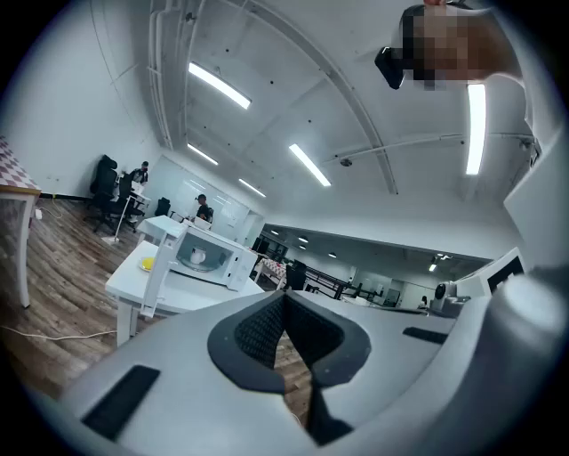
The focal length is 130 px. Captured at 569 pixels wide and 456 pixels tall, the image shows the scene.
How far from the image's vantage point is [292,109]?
227.9 cm

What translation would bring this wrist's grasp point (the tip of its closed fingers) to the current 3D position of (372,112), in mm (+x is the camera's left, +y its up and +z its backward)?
(-1435, 1903, -1460)

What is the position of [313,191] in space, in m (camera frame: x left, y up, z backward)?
(-1.061, 1.210, -4.672)

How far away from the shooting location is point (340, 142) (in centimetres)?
254.2

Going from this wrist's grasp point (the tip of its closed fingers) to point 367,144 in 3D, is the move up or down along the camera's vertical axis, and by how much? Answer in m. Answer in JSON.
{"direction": "up", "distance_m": 1.698}

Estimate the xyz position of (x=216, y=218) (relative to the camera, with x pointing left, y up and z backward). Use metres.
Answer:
(2.766, 0.290, -5.195)

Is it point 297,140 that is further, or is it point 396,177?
point 297,140

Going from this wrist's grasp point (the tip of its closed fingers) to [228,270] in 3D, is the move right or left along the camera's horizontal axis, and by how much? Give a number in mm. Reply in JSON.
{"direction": "left", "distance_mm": 323}

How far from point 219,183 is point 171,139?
8.506 ft

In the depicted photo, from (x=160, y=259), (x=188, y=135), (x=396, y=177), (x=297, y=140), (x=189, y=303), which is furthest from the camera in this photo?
(x=188, y=135)

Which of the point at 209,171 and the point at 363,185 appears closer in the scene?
the point at 363,185

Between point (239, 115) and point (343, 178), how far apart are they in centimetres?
332.5

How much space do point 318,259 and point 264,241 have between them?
7.878ft

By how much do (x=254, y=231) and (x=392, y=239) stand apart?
16.097 feet

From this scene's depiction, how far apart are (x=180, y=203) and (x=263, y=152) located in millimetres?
3659

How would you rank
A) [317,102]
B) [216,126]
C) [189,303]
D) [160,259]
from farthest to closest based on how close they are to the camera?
[216,126]
[317,102]
[189,303]
[160,259]

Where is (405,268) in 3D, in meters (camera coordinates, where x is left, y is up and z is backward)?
(-4.269, -1.499, -3.632)

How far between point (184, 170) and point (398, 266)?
28.969 ft

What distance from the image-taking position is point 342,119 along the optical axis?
202.2 centimetres

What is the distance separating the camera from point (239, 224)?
18.832ft

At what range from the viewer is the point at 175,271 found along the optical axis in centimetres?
57.4

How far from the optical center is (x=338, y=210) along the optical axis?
144.17 inches

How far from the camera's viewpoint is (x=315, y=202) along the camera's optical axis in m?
4.399

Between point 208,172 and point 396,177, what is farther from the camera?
point 208,172

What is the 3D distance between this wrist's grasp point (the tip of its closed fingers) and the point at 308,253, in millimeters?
5652

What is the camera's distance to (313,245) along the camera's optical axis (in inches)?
217.95

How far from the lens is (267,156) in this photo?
13.759ft
